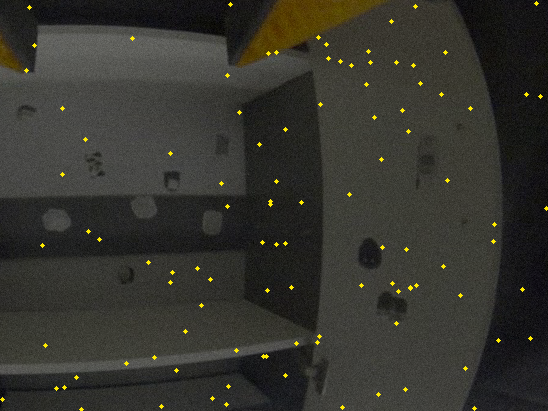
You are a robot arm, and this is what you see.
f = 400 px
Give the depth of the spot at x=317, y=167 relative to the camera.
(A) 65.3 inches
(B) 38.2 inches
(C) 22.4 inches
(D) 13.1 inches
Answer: (C)
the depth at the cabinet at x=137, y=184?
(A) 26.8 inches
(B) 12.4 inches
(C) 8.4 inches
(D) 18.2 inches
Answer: (A)
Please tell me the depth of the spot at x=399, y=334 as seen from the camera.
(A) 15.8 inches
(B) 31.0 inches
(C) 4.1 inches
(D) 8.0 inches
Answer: (A)
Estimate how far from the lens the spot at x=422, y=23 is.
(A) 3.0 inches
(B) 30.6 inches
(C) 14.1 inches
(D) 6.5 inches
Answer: (C)
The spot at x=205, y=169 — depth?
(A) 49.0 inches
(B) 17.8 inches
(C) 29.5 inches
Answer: (C)
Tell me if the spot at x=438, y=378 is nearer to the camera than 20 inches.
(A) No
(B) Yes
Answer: (B)
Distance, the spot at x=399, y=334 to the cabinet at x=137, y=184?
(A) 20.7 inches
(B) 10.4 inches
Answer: (A)
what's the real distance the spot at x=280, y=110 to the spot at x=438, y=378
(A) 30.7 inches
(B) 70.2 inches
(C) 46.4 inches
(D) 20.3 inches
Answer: (D)
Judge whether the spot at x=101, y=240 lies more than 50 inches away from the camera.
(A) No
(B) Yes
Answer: (A)
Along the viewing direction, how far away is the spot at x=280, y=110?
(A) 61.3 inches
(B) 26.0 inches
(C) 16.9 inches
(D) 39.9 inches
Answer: (B)
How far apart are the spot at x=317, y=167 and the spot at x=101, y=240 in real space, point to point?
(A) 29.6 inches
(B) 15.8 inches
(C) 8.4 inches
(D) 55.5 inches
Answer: (B)
